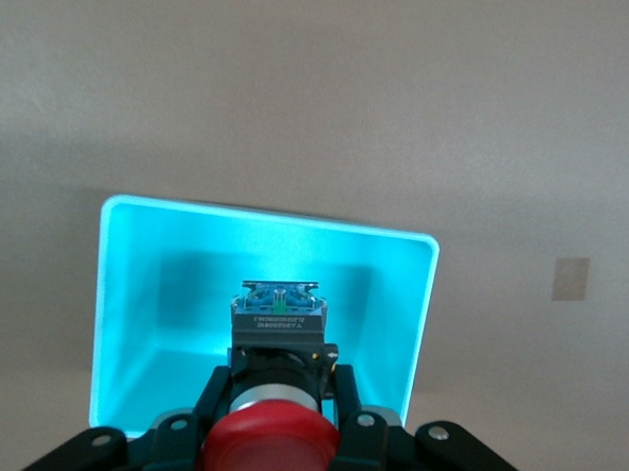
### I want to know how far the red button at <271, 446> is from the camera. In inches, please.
4.2in.

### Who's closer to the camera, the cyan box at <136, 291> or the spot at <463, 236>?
The cyan box at <136, 291>.

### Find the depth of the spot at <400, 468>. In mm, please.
106mm.

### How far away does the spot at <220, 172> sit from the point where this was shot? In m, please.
0.236m.

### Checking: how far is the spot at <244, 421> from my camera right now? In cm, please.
10.8cm.

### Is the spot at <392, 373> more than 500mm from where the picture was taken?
No.

